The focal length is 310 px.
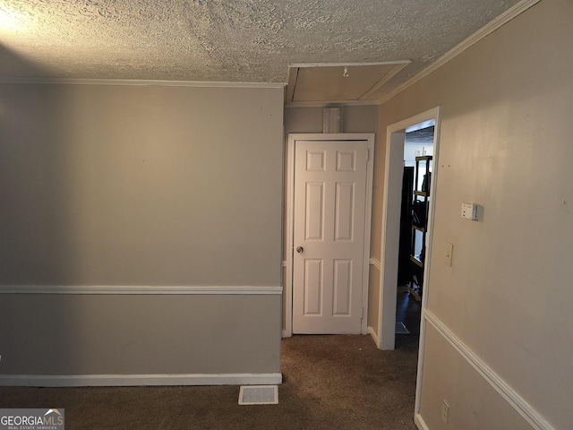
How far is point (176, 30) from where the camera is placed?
57.0 inches

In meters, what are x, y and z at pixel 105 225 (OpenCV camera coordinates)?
(-1.37, 0.08, 2.34)

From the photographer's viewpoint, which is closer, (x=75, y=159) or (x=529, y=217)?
(x=529, y=217)

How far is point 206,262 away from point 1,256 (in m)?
1.54

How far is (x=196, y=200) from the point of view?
2.35m

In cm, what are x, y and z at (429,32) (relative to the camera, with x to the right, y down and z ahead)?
(66, -85, 144)

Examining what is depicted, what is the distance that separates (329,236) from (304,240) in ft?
0.83

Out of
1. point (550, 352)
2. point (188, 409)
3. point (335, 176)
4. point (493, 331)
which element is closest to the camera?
point (550, 352)

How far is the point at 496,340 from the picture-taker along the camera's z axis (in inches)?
52.4

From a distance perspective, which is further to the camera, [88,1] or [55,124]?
[55,124]

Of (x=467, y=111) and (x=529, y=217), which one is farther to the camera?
(x=467, y=111)

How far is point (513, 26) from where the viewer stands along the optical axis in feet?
4.07

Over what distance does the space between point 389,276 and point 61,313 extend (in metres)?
2.77

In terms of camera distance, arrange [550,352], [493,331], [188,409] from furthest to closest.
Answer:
[188,409], [493,331], [550,352]

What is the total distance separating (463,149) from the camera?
5.22ft

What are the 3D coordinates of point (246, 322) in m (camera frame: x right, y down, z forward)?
(-0.32, 0.86, 2.46)

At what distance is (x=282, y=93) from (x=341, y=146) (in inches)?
39.3

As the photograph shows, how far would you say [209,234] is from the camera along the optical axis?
238 centimetres

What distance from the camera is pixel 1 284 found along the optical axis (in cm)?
237

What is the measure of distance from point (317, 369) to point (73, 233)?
7.44 ft

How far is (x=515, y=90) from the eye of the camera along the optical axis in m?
1.23

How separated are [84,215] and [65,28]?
1.33m

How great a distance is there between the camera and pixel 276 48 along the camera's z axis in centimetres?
166
